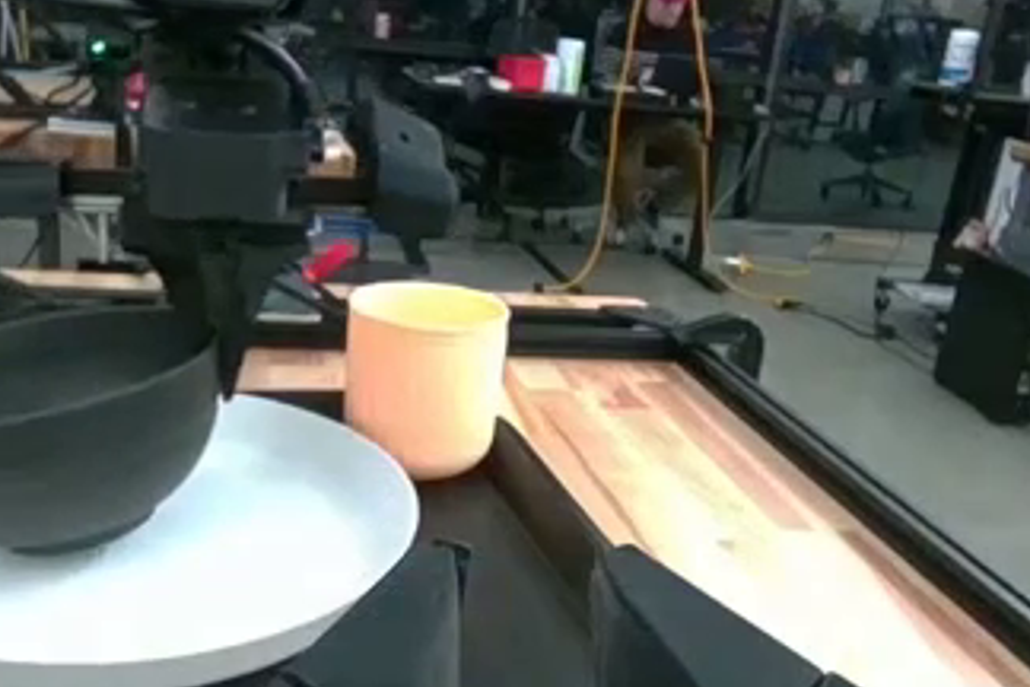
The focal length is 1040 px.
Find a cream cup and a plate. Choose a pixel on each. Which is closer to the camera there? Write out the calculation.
Cream cup: pixel (427, 376), depth ~ 53.7 cm
Plate: pixel (205, 574), depth ~ 43.4 cm
Depths: 43.4 < 53.7
Closer: plate
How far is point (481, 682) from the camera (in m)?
0.399
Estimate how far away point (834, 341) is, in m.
3.578
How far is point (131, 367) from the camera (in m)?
0.480
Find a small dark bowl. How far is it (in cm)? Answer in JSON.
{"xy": [36, 437], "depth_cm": 36.0}
